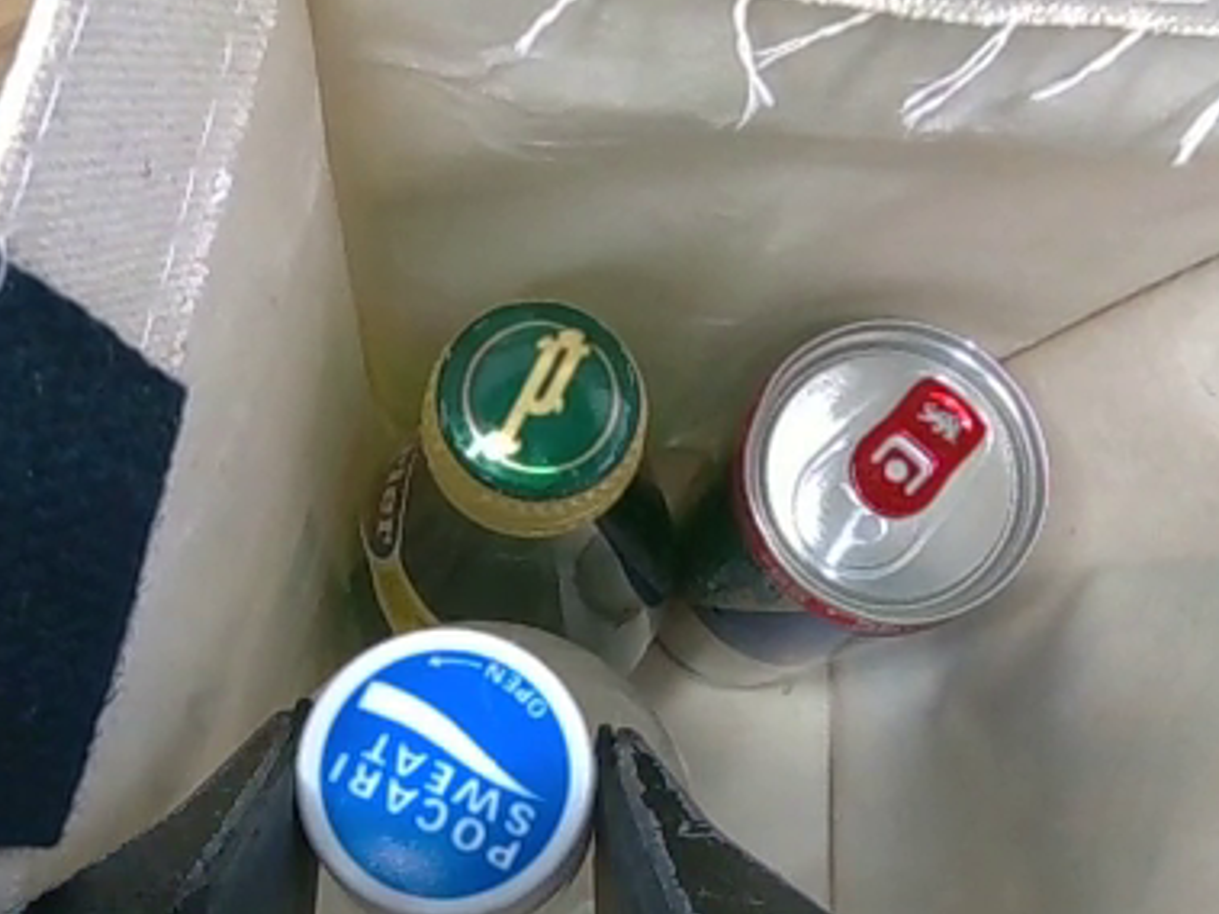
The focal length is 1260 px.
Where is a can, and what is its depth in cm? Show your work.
Pixel: (882, 497)
Endpoints: (738, 452), (988, 597)
Size in the image = √((988 - 738)² + (597 - 452)²) = 289 px
Real size ≈ 4.8 cm
Depth = focal length · real size / size in the image = 1260 · 4.8 / 289 = 20.9 cm
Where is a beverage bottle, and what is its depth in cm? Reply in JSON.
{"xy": [445, 745], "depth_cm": 12.1}
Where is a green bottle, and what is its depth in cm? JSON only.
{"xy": [516, 513], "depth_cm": 15.4}
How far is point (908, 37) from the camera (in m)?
0.120
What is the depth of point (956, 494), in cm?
20.9
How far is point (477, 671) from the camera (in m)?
0.123
